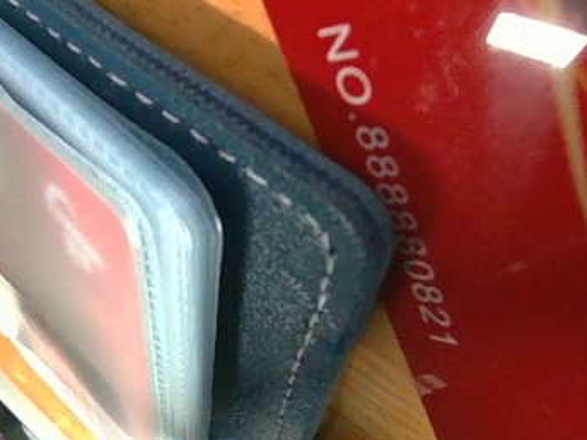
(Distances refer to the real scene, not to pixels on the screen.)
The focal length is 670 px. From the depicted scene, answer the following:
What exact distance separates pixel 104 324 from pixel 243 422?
0.02m

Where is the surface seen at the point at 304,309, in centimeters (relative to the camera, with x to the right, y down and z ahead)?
(0.1, 0.8, 5.7)

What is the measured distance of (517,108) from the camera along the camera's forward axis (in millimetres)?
39

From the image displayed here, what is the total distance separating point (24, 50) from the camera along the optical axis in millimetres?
59

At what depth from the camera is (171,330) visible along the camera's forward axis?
6.5 centimetres

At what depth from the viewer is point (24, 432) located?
324 millimetres

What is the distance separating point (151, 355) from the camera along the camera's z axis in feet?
0.23

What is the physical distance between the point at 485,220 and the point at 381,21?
0.047 ft

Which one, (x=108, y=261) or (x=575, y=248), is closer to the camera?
(x=575, y=248)

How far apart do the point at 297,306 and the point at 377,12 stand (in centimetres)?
2.6

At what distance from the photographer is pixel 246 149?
50mm

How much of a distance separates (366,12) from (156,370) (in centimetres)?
4.7

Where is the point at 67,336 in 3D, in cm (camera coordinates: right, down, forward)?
(-3.3, 1.7, 9.5)

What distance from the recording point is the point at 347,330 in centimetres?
5.6

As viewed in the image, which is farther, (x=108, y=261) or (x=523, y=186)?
(x=108, y=261)

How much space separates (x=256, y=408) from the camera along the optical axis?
3.00 inches

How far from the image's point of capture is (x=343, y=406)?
74mm

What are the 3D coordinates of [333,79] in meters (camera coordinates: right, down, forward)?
(0.003, -0.009, 0.047)

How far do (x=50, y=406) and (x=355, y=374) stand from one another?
182mm
